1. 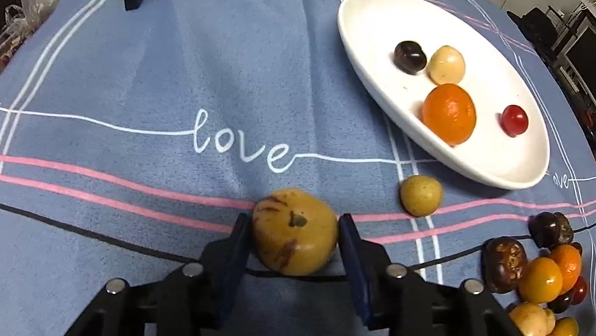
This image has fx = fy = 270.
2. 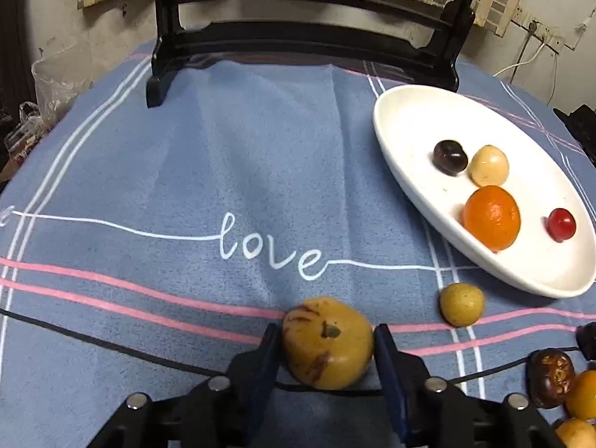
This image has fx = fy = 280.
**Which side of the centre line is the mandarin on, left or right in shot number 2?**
Right

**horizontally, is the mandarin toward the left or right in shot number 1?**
Right

